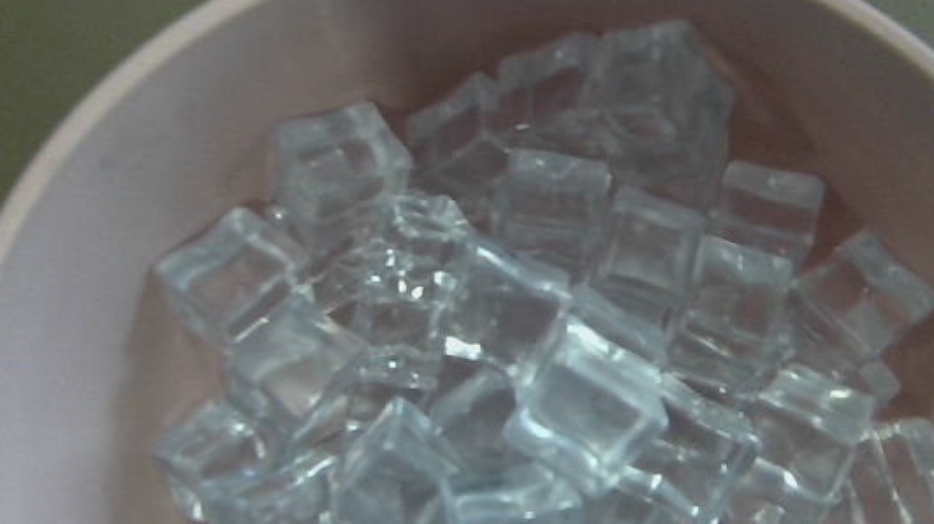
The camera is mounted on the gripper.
**Question:** What width must the gripper clear to close on the ice seen at [226, 282]? [mm] Leave out the unit.
**Answer:** 29

